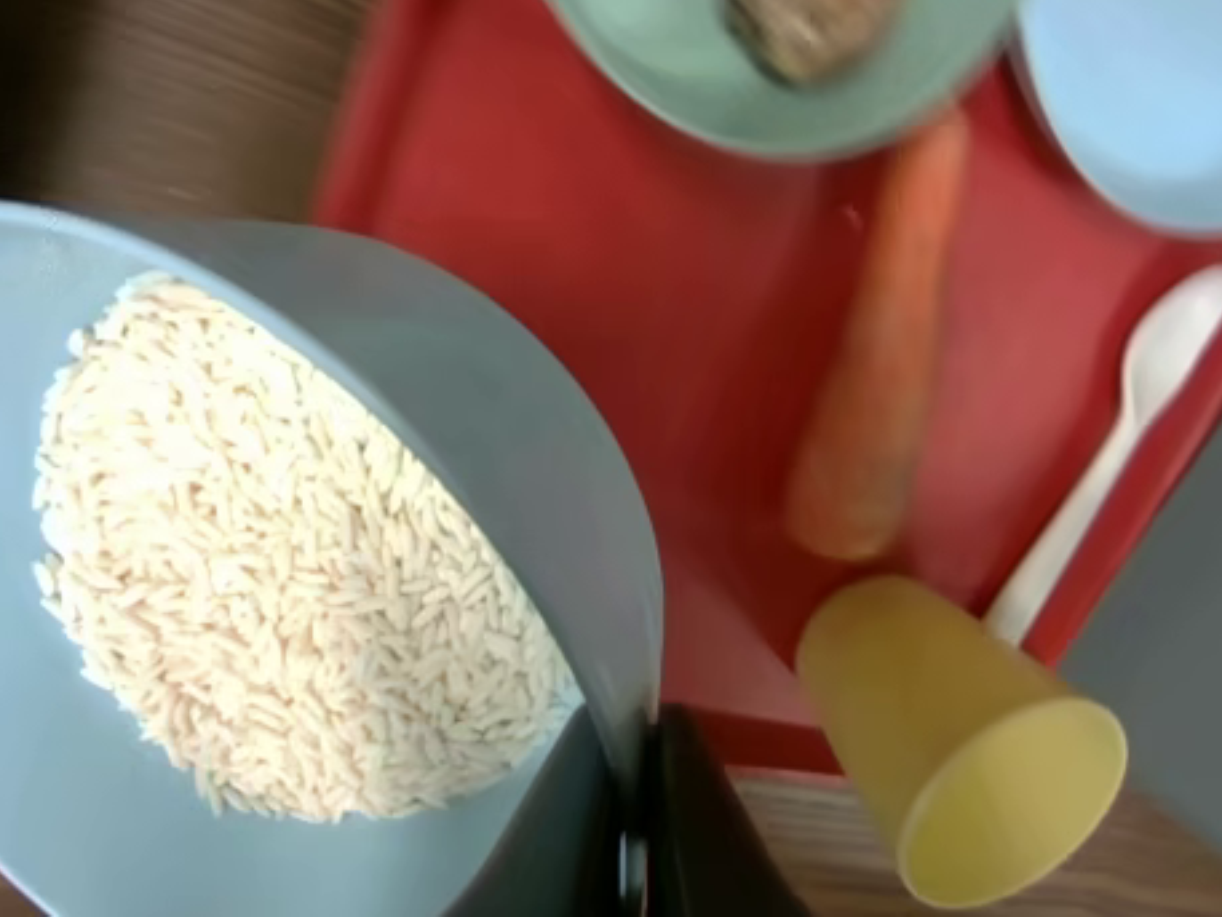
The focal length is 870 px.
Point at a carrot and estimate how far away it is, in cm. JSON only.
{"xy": [848, 485], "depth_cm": 24.5}
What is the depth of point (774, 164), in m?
0.234
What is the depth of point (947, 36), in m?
0.194
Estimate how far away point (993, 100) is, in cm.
24.5
